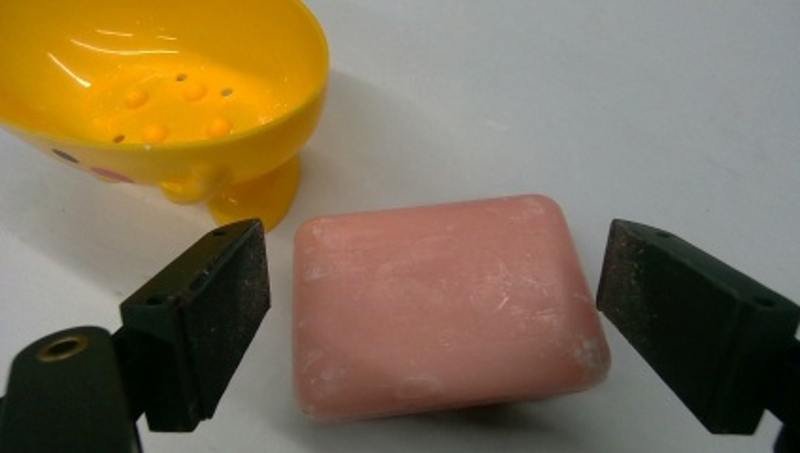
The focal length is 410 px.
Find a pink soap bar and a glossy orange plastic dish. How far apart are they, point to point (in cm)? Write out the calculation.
Pink soap bar: at (446, 314), depth: about 9.8 cm
Glossy orange plastic dish: at (163, 91), depth: about 14.6 cm
Offset across the image: about 11.8 cm
Depth offset = 14.6 - 9.8 = 4.8 cm
Straight-line distance = sqrt(offset across the image^2 + depth offset^2) = sqrt(11.8^2 + 4.8^2) = 12.7 cm
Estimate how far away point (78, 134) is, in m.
0.135
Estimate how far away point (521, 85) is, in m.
0.174
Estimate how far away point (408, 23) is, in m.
0.196
